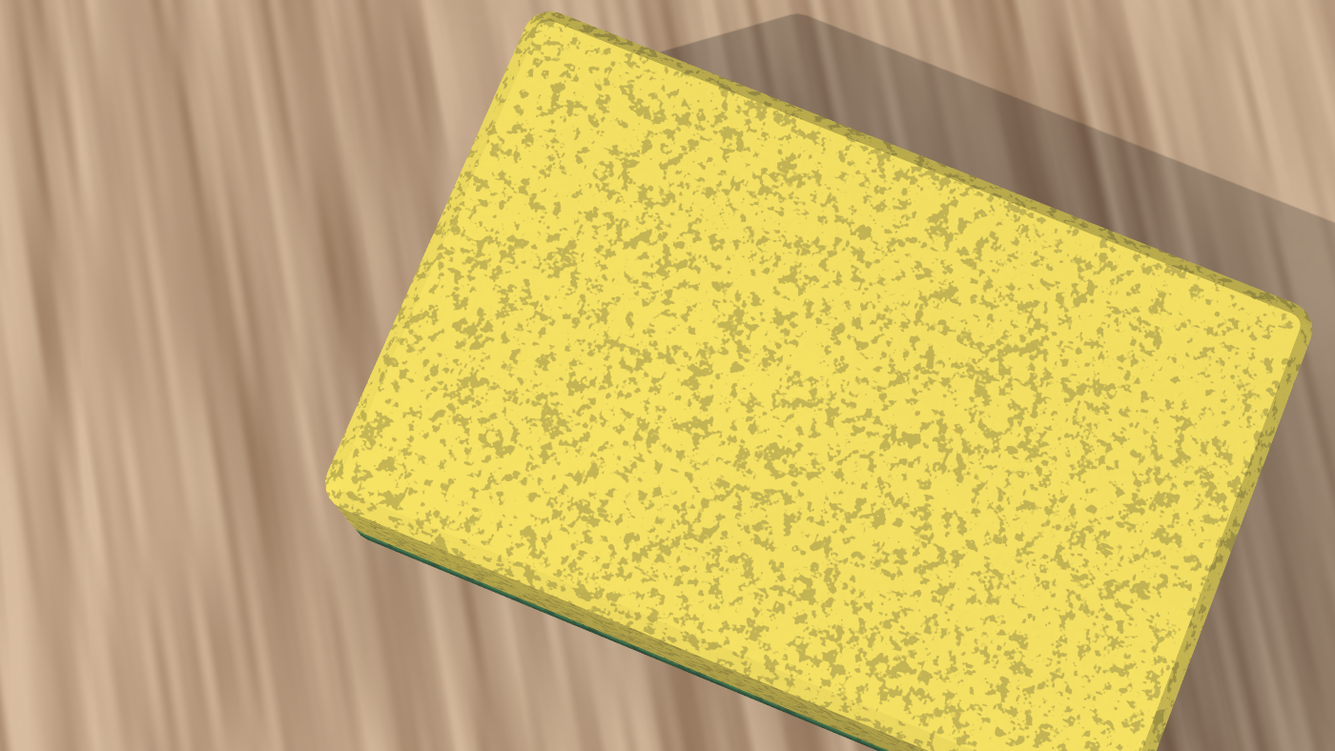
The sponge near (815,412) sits 33.8 centimeters from the camera.
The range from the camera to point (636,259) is 34.2 centimeters.
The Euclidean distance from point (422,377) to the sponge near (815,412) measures 5.0 centimeters.
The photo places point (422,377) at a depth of 33.9 centimeters.
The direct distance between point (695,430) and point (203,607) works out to 7.7 centimeters.
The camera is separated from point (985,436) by 33.8 centimeters.
